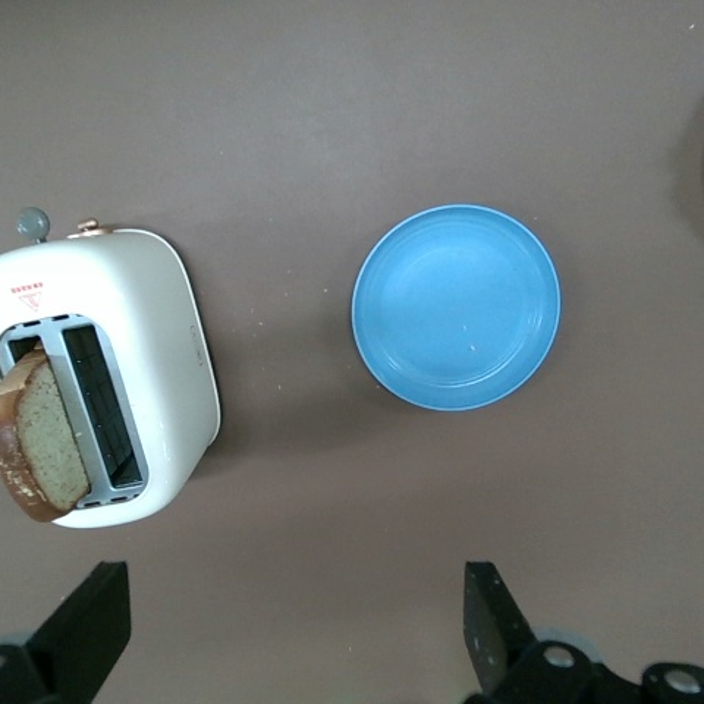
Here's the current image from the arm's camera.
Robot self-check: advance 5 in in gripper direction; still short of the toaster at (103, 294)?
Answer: Yep.
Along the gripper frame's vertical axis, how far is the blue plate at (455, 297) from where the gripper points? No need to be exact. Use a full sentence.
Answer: The TCP, moving up or down in the end effector's frame to center on the blue plate at (455, 297), needs to go 0.09 m up.
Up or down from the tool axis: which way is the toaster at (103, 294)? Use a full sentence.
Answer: For pointing at the toaster at (103, 294), the required vertical shift in the tool frame is up.
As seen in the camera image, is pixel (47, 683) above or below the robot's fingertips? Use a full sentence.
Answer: In the camera image, pixel (47, 683) is below the robot's fingertips.
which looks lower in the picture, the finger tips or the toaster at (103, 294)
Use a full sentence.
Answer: The finger tips are lower in the picture.
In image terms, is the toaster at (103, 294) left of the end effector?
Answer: Yep.
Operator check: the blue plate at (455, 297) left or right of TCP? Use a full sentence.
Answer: To grasp the blue plate at (455, 297), the jaws have to slide right.
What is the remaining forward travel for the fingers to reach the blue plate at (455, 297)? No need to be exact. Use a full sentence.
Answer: The blue plate at (455, 297) lies ahead of the gripper tips, along the gripper axis, by 0.40 m.
